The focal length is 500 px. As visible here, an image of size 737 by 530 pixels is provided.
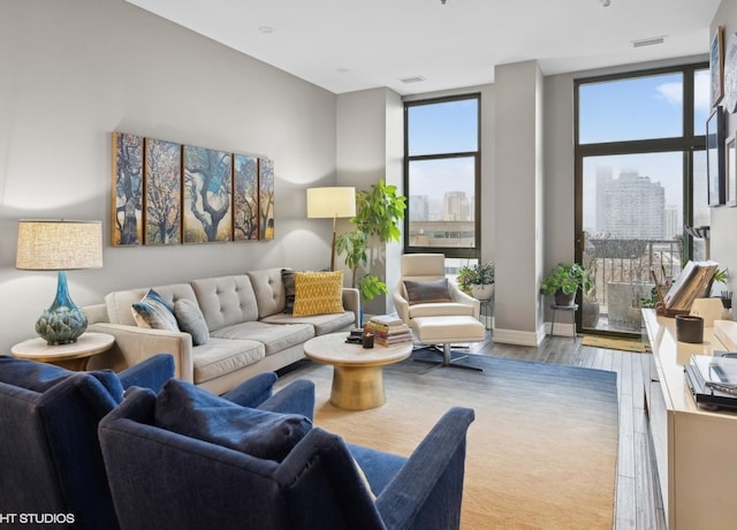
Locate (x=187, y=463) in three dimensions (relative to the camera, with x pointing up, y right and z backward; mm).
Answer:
(-406, -370, -1016)

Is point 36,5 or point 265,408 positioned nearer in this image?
point 265,408

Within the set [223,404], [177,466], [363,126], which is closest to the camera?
[177,466]

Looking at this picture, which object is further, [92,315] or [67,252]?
[92,315]

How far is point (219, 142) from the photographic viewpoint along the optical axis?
4.58m

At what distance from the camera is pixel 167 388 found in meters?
1.21

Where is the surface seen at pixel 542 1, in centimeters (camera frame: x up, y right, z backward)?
(201, 133, -379)

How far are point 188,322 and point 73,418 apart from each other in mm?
2193

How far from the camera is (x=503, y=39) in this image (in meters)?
4.57

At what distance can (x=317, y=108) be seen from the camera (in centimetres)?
597

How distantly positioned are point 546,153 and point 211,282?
3959 mm

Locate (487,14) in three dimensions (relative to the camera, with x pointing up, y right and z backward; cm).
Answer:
(203, 96, -402)

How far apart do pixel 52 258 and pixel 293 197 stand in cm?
306

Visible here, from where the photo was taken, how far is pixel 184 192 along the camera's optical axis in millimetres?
4184

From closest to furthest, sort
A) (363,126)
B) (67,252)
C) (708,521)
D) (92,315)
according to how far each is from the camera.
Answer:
(708,521), (67,252), (92,315), (363,126)

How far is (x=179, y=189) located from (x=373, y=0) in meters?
2.15

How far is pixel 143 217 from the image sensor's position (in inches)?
151

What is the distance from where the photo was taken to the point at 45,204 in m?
3.23

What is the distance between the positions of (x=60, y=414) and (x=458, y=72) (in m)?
5.22

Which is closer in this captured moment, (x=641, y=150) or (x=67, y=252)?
(x=67, y=252)

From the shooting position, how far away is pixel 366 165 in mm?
6152

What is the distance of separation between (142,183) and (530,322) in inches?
156

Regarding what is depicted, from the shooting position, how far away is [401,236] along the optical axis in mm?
6547
